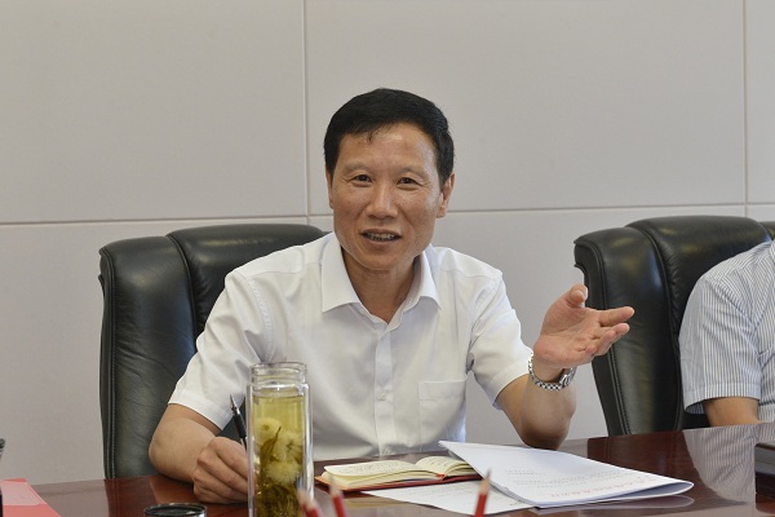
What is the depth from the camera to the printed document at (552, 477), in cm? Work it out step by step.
Edges: (451, 453), (692, 484)
Physical size across the line of sight: about 31.4 cm
Apparent size = sqrt((692 - 451)^2 + (484 - 453)^2) = 243 px
Focal length: about 1330 px
Distance = focal length * physical size / apparent size = 1330 * 31.4 / 243 = 171.9 cm
